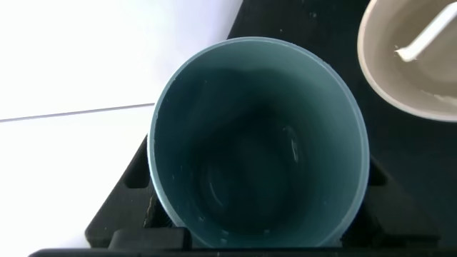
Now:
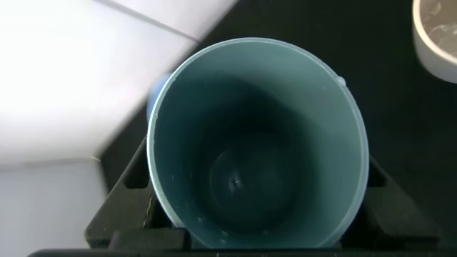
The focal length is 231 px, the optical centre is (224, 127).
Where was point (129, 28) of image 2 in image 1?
[137, 117]
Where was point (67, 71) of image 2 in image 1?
[100, 169]
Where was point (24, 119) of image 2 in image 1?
[81, 217]
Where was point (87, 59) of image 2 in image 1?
[112, 154]
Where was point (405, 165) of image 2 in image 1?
[442, 190]
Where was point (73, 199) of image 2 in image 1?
out of view
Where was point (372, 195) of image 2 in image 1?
on the gripper
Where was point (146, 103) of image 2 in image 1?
hidden
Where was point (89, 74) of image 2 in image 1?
[118, 164]
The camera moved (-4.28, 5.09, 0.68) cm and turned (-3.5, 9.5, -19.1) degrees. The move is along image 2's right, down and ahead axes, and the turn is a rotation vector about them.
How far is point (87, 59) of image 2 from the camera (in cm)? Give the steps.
Same point in image 1: (112, 154)
Lens distortion: small
Without the rotation = (112, 154) rotated by (3.5, -9.5, 19.1) degrees = (60, 93)
Shift in y = 93 − 59 = 34 px
Pixels from centre = 93 − 127 = -34 px
Depth = (focal length × move down − pixels from centre × move ahead) / shift = (231 × 5.09 − (-34) × 0.68) / 34 = (1175.79 − (-23.12)) / 34 = 1198.91 / 34 = 35.3 cm
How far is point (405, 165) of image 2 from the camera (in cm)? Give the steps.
Same point in image 1: (442, 190)
Lens distortion: small
Without the rotation = (442, 190) rotated by (3.5, -9.5, 19.1) degrees = (351, 221)
Shift in y = 221 − 165 = 56 px
Pixels from centre = 221 − 127 = 94 px
Depth = (focal length × move down − pixels from centre × move ahead) / shift = (231 × 5.09 − 94 × 0.68) / 56 = (1175.79 − 63.92) / 56 = 1111.87 / 56 = 19.9 cm
